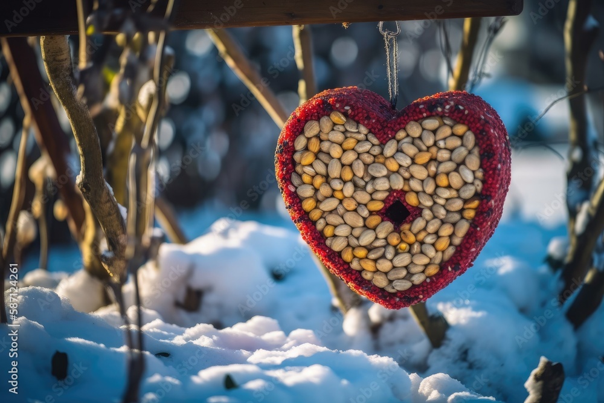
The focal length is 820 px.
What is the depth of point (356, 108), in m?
0.552
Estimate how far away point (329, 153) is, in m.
0.555
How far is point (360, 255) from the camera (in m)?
0.561
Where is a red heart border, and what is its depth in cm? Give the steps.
Position in the image: (385, 130)
Edges: (275, 159), (507, 190)
Size in pixels = sqrt((507 - 275)**2 + (190 - 159)**2) = 234 px
True size ~ 15.7 cm
Distance = focal length * true size / size in pixels = 820 * 15.7 / 234 = 55.0 cm
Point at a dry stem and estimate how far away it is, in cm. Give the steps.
Position in the image: (247, 74)
Edges: (212, 28), (284, 124)
Size in pixels = sqrt((284 - 212)**2 + (124 - 28)**2) = 120 px
True size ~ 10.9 cm
Distance = focal length * true size / size in pixels = 820 * 10.9 / 120 = 74.5 cm
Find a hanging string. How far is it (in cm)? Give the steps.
Position in the image: (391, 61)
Edges: (383, 21), (394, 108)
Size in pixels = sqrt((394 - 383)**2 + (108 - 21)**2) = 88 px
True size ~ 6.2 cm
Distance = focal length * true size / size in pixels = 820 * 6.2 / 88 = 57.8 cm
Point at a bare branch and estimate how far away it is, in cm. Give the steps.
Position in the image: (87, 150)
Edges: (51, 36), (123, 279)
Size in pixels = sqrt((123 - 51)**2 + (279 - 36)**2) = 253 px
True size ~ 17.6 cm
Distance = focal length * true size / size in pixels = 820 * 17.6 / 253 = 57.0 cm
